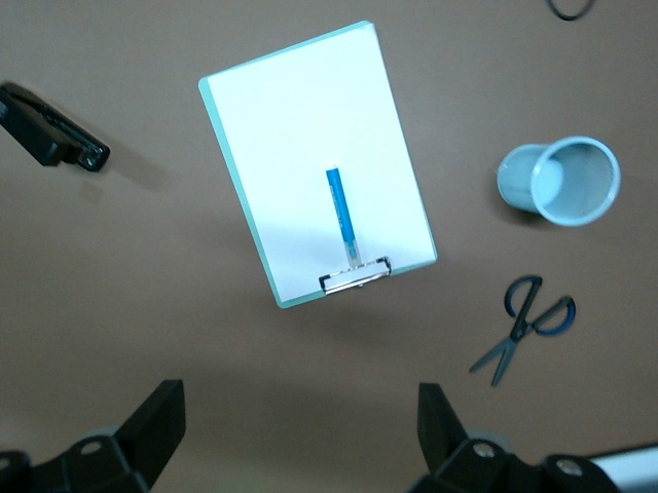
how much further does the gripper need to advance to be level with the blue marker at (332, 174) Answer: Roughly 0.345 m ahead of the tips.
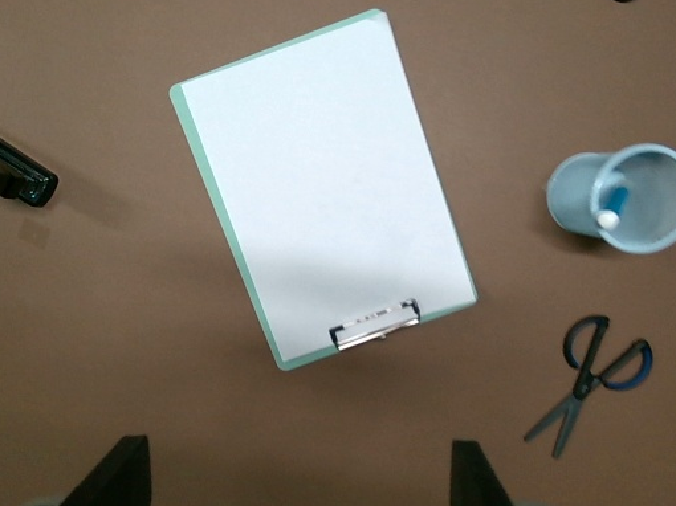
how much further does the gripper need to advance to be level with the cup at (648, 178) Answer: Roughly 0.311 m ahead of the tips.
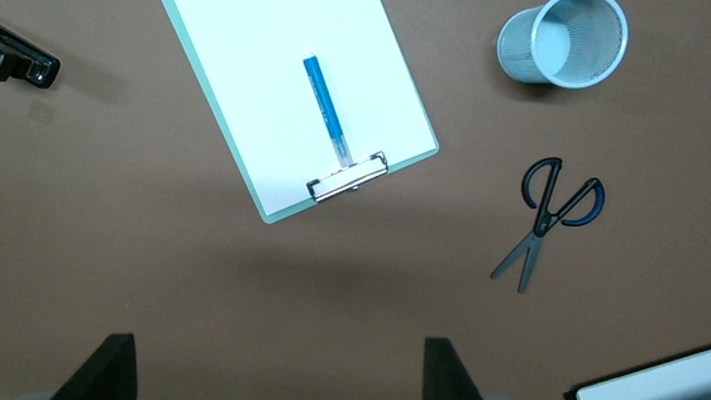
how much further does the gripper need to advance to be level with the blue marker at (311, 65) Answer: Roughly 0.394 m ahead of the tips.
